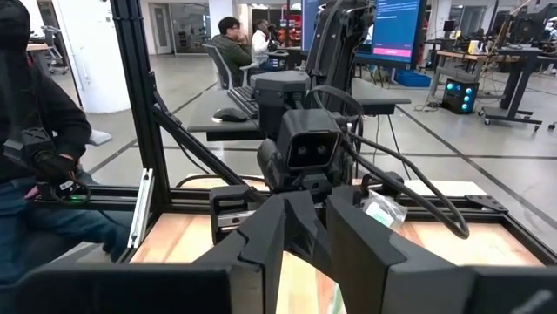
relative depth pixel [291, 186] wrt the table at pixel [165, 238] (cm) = -28
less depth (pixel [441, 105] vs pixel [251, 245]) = pixel [251, 245]
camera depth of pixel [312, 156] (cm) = 26
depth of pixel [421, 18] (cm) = 74
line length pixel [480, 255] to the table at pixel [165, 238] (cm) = 58
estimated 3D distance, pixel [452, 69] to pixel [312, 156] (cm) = 559
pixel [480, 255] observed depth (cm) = 51
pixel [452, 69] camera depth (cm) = 477
